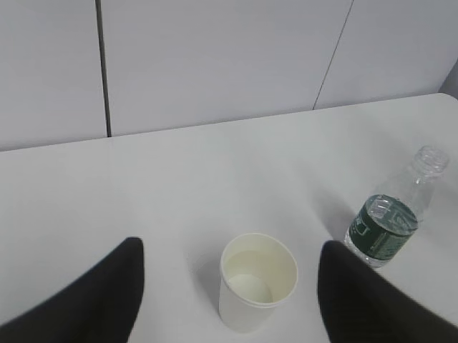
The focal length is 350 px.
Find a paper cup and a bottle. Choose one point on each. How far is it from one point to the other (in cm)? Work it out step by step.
Paper cup: at (258, 267), depth ≈ 36.9 cm
Bottle: at (390, 216), depth ≈ 39.4 cm
Gap across the image ≈ 15.7 cm
Depth gap = 39.4 - 36.9 = 2.5 cm
Straight-line distance = √(gap across the image² + depth gap²) = √(15.7² + 2.5²) = 15.9 cm
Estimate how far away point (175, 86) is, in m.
0.539
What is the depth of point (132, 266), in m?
0.106
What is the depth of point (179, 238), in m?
0.429
